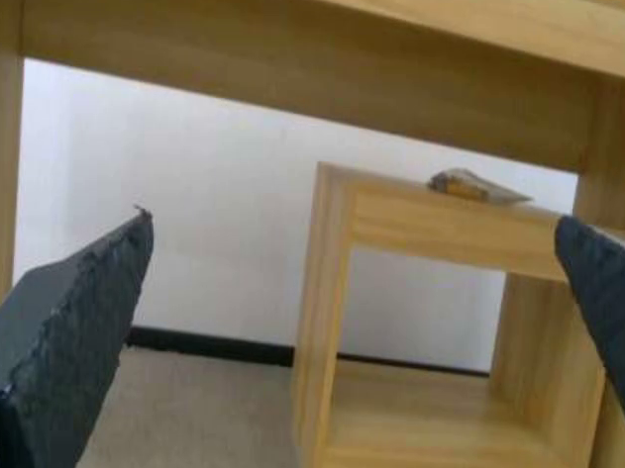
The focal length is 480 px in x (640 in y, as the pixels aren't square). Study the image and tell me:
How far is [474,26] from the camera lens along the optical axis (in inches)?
29.92

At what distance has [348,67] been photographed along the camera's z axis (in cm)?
104.8

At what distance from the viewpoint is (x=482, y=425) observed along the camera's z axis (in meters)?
1.108

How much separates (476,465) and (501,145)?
1.829 ft

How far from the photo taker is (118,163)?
1.321m

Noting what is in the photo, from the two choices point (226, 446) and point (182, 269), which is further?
point (182, 269)

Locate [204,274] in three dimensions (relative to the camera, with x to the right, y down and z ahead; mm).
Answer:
(-315, 89, 1380)

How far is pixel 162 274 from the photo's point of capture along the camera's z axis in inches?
53.62

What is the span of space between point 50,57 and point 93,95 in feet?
1.002

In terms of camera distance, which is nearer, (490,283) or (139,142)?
(139,142)

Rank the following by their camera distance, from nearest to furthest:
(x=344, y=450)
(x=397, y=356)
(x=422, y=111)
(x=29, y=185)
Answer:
(x=344, y=450) < (x=422, y=111) < (x=29, y=185) < (x=397, y=356)

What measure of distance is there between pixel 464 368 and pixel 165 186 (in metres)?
1.007

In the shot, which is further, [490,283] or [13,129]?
[490,283]

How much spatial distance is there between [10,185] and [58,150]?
31.4 centimetres

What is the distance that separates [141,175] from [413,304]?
855mm

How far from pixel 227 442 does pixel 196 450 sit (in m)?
0.073

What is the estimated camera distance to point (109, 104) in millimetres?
1304

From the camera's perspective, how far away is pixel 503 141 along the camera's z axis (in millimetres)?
1145

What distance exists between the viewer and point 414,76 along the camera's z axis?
1072mm

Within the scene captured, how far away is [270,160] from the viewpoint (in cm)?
138.1

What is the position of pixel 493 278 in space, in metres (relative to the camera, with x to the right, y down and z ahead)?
(0.569, 0.105, 1.494)

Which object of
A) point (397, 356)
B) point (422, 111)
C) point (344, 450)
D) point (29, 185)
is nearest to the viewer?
point (344, 450)

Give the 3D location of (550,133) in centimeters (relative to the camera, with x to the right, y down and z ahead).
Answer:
(57.7, -18.4, 115.2)
